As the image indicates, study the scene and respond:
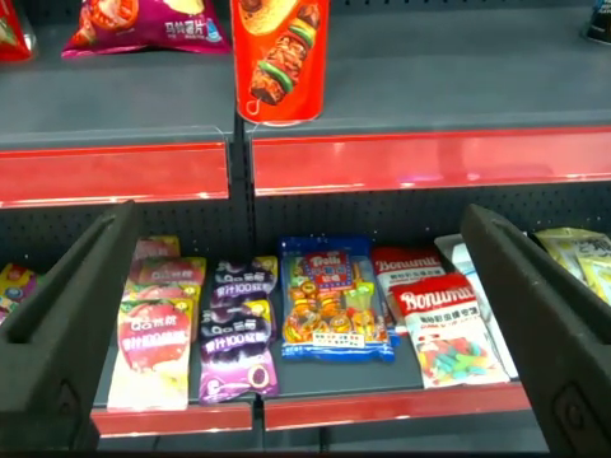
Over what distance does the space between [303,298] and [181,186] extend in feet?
1.319

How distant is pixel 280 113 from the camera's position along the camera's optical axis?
0.291 meters

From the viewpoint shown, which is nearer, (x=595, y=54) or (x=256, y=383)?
(x=595, y=54)

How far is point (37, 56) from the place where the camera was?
1.349 ft

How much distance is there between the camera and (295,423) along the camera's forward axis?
0.586 meters

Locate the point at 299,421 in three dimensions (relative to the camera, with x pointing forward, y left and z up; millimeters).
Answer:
(585, 8, -275)

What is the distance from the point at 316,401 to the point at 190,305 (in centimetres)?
23.4

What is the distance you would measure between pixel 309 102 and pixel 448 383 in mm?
475

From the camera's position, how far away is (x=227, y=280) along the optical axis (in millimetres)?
697

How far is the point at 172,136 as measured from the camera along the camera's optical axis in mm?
280

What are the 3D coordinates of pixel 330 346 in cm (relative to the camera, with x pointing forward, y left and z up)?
(59.8, -3.6, -17.0)

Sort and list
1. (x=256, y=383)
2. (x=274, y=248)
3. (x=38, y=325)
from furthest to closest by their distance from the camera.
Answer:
(x=274, y=248) → (x=256, y=383) → (x=38, y=325)

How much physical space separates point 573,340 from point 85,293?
9.7cm

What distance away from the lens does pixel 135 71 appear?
378 millimetres

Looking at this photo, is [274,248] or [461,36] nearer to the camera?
[461,36]

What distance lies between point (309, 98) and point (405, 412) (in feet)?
1.625

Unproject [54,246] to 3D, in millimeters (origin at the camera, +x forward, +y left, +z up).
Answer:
(702, 446, -31)

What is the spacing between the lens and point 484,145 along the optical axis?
0.303m

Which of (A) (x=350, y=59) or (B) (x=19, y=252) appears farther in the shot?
(B) (x=19, y=252)

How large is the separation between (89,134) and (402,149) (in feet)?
0.718

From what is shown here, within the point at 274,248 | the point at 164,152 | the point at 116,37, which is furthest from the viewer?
the point at 274,248

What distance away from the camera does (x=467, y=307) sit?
0.648 m

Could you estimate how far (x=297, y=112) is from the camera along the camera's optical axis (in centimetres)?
29.3
